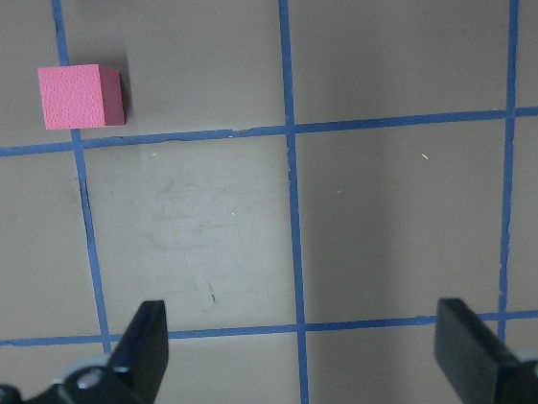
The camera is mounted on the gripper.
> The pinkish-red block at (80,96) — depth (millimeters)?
436 mm
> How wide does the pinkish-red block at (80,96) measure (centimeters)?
8.1 cm
